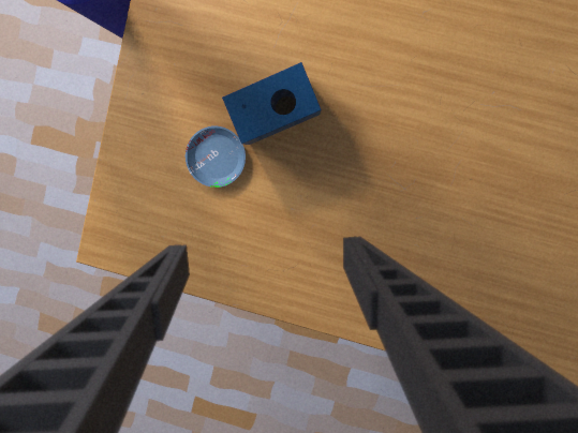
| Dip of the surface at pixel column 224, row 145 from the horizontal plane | 0 degrees |
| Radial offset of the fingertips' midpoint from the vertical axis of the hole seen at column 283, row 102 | 8.9 centimeters |
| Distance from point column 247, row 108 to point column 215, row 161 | 9.2 centimeters |
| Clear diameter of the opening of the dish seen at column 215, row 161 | 6.7 centimeters |
